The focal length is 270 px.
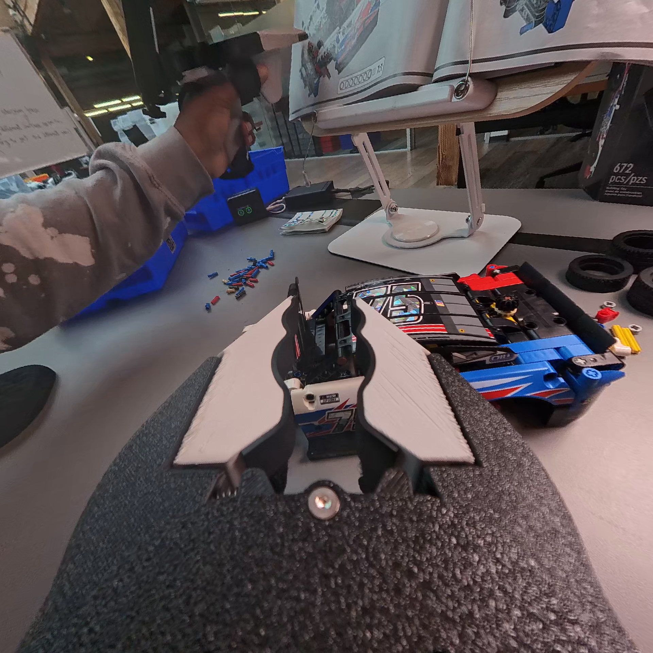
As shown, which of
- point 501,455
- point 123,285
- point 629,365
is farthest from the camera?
point 123,285

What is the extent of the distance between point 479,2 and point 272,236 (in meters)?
0.406

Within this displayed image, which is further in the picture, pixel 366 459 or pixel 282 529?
pixel 366 459

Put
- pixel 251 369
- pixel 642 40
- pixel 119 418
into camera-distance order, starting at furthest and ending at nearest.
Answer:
1. pixel 119 418
2. pixel 642 40
3. pixel 251 369

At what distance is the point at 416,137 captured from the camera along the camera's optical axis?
13.225 ft

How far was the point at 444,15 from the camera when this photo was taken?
207mm

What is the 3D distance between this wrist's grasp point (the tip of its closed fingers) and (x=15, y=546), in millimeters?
279

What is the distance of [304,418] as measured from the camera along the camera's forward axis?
7.14 inches

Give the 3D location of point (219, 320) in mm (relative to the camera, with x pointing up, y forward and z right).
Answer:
(7, 348, -136)

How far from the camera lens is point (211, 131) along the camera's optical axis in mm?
319

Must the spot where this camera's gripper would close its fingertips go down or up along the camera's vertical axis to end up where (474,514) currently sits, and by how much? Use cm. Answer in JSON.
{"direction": "down", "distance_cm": 5.1}

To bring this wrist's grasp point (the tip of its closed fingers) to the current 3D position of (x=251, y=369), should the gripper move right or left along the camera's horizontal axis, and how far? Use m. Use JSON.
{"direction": "left", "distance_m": 0.024}

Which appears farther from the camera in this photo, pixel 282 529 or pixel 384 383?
pixel 384 383

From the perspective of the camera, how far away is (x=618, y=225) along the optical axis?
0.307 m

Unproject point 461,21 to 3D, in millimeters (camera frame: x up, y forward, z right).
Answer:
(214, 192, 94)

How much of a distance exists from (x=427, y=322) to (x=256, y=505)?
142mm

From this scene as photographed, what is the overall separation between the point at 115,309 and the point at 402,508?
0.535 meters

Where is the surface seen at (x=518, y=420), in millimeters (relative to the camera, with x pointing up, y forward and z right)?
(-61, 178, 125)

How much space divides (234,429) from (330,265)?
34.2cm

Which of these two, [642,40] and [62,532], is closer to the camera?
[642,40]

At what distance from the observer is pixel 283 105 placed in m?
4.380

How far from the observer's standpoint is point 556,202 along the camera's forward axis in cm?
37.6

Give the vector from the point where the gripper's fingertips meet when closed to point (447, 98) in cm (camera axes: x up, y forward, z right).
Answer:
(15.9, 5.6, 9.2)

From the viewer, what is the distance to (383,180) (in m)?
0.406

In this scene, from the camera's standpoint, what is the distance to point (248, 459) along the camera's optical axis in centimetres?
6.4

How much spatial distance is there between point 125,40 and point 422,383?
6.318m

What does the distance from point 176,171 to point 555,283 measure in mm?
417
